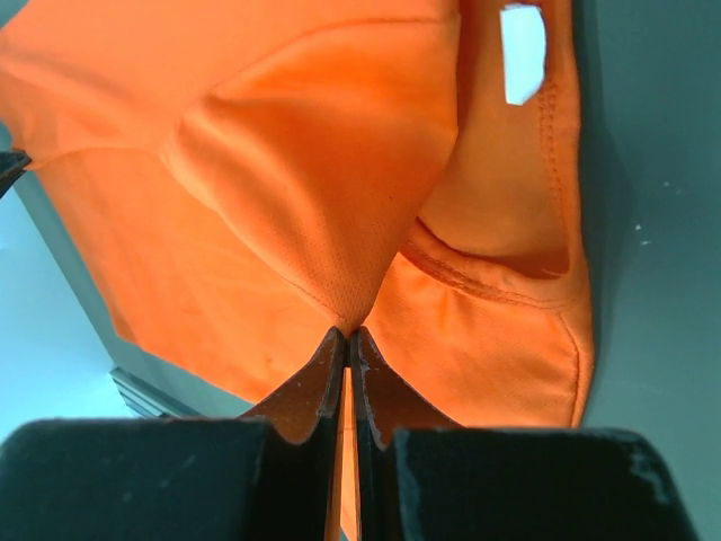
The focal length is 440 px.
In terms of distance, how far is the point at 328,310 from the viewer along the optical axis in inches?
5.48

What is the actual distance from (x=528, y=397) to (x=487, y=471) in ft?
0.544

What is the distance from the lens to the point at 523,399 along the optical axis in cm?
18.4

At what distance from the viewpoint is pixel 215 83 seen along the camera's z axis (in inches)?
8.77

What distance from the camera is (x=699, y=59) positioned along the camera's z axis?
10.7 cm

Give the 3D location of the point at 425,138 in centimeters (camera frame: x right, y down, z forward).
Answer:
(2.2, -4.6, 14.9)

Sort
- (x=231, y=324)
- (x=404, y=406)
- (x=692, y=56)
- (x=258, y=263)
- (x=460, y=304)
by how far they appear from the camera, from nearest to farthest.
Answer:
1. (x=404, y=406)
2. (x=692, y=56)
3. (x=460, y=304)
4. (x=258, y=263)
5. (x=231, y=324)

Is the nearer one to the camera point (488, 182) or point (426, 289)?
point (488, 182)

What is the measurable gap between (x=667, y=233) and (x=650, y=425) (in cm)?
7.6

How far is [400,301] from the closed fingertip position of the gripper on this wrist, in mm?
60

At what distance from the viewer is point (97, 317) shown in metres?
0.647

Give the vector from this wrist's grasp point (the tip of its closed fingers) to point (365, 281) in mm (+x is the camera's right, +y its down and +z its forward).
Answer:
(5, -18, -7)

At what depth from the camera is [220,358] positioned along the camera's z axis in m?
0.387

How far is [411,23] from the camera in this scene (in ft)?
0.451

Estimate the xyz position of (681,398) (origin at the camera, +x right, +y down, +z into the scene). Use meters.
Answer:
(0.109, 0.042, 0.148)

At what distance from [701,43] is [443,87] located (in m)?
0.067

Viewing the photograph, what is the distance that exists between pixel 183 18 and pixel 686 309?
25.1 cm

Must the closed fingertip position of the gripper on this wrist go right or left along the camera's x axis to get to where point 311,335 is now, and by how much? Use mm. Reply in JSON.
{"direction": "left", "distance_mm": 27}

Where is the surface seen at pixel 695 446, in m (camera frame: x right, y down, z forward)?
(0.117, 0.060, 0.153)

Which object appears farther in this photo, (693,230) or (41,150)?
(41,150)

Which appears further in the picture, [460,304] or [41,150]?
[41,150]

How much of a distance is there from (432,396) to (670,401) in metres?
0.100

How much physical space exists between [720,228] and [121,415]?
3.058 feet

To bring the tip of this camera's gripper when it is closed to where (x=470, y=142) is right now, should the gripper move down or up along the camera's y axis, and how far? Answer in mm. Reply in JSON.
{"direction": "up", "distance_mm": 66}

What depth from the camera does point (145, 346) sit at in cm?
51.3

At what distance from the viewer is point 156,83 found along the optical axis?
262mm

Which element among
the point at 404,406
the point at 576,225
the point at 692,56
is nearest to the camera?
the point at 404,406
